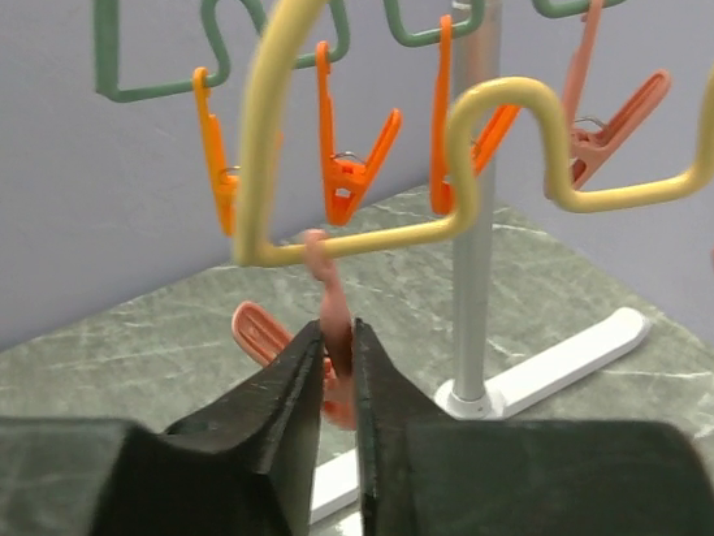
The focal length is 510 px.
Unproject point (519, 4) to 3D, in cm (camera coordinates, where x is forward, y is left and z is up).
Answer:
(53.2, -17.0, 27.5)

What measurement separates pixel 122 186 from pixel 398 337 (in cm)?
34.2

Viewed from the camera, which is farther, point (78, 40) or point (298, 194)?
point (298, 194)

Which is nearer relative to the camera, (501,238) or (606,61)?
(606,61)

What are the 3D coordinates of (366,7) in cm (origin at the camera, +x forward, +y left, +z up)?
(58.0, -1.0, 29.6)

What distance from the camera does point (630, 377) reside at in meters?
0.44

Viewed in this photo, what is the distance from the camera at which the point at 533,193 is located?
0.61 meters

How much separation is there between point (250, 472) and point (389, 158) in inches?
26.24

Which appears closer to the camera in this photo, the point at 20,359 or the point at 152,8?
the point at 152,8

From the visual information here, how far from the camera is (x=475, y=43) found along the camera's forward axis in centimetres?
23.0

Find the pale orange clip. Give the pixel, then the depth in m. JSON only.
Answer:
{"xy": [336, 303], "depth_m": 0.137}

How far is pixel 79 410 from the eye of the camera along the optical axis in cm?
49.1

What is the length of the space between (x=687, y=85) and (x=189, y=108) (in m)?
0.47

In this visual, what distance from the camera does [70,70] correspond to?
48.4 centimetres

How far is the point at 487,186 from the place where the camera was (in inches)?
10.97

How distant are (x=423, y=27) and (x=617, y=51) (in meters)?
0.25

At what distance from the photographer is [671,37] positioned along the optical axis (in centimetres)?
40.3

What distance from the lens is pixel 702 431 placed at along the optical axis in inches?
15.50
